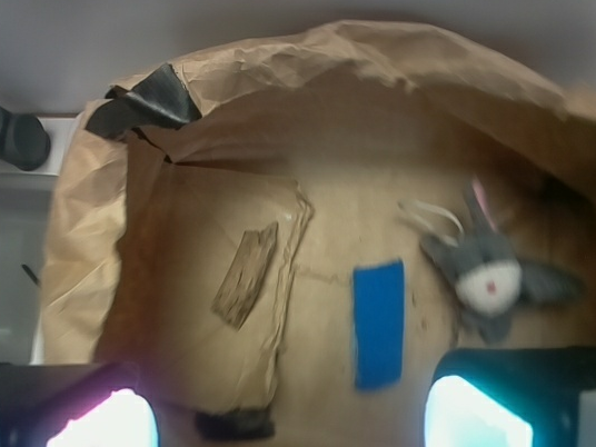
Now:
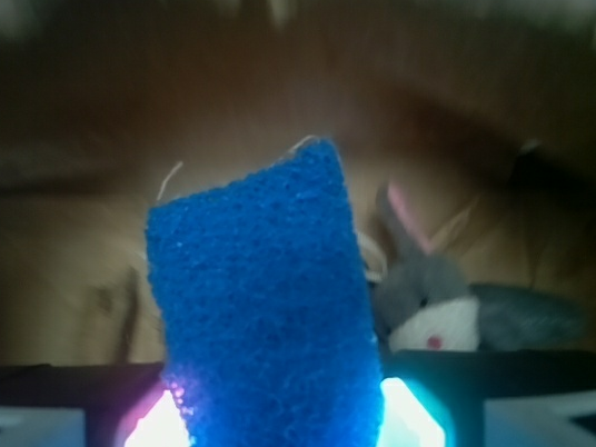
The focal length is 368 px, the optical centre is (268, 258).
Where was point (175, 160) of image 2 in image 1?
[313, 157]
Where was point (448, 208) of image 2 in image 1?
[497, 205]
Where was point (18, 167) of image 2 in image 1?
[213, 149]
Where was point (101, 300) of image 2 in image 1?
[258, 237]
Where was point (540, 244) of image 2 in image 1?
[558, 237]
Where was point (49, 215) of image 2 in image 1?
[225, 182]
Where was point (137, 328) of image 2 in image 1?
[275, 261]
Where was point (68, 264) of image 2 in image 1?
[235, 215]
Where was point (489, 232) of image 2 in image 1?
[521, 225]
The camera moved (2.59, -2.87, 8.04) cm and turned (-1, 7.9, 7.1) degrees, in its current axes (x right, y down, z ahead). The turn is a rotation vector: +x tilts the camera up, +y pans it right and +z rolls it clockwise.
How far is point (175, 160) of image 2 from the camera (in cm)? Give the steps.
Same point in image 1: (313, 157)
Lens distortion: small
Corrected for the turn = (313, 157) rotated by (1, -7.9, -7.1) degrees = (249, 149)
Parallax in x = 249 - 175 = 74 px
Pixels from centre = 249 - 268 = -19 px
Depth = (focal length × move right - pixels from centre × move ahead) / parallax = (368 × 2.59 - (-19) × 8.04) / 74 = (953.12 - (-152.76)) / 74 = 1105.88 / 74 = 14.9 cm
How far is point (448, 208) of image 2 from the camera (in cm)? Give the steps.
Same point in image 1: (497, 205)
Lens distortion: too large to triangulate
Depth by eye ≈ 14.6 cm
